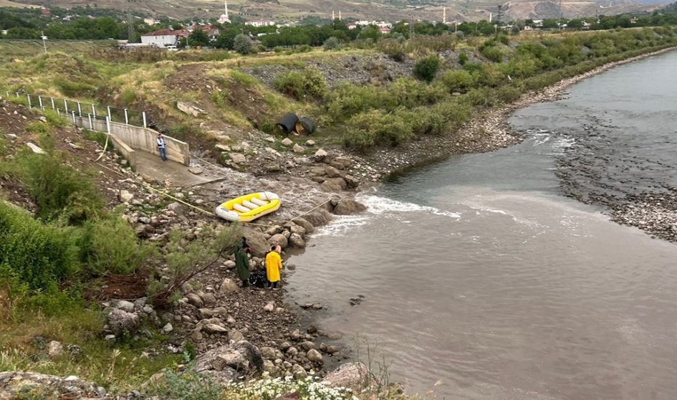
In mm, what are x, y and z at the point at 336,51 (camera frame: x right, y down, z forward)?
(-230, -14982, 50932)

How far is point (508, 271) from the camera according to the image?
15768 millimetres

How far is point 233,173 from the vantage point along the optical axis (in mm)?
23192

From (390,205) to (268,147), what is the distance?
8.12 metres

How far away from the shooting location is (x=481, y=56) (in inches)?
2170

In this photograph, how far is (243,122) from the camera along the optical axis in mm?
28423

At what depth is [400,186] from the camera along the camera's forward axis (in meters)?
24.5

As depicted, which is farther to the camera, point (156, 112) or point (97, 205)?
point (156, 112)

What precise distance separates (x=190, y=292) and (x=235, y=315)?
1294 mm

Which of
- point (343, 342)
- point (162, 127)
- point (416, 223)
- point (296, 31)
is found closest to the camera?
point (343, 342)

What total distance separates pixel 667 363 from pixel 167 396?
1103 cm

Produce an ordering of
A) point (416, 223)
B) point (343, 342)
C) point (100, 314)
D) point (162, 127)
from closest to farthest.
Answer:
point (100, 314) → point (343, 342) → point (416, 223) → point (162, 127)

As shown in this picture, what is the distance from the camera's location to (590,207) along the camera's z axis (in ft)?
69.0

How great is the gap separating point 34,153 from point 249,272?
8.52 meters

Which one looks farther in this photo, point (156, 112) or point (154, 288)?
point (156, 112)

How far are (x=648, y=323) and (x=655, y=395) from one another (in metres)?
2.96

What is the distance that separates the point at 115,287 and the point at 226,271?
12.5ft

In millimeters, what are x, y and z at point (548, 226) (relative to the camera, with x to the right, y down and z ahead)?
(7930, 1019, 19097)

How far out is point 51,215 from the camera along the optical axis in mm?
13297

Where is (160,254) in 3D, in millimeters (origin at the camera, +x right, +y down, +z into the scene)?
(-5050, 1538, 14191)

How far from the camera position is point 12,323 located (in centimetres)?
883

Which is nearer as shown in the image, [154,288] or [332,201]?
[154,288]

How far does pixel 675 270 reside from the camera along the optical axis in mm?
15722
